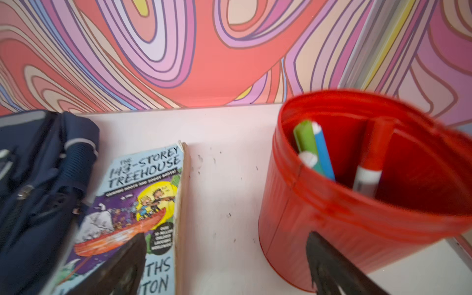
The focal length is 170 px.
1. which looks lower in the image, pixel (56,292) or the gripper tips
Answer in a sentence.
In the image, pixel (56,292) appears lower than the gripper tips.
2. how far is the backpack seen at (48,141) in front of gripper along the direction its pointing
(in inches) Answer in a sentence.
Ignoring sideways offset, the backpack seen at (48,141) is ahead of the fingertips along the gripper's pointing direction by 7 in.
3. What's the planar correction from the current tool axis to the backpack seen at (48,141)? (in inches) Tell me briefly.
Go 12 in left and 1 in down.
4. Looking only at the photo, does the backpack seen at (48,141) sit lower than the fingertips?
No.
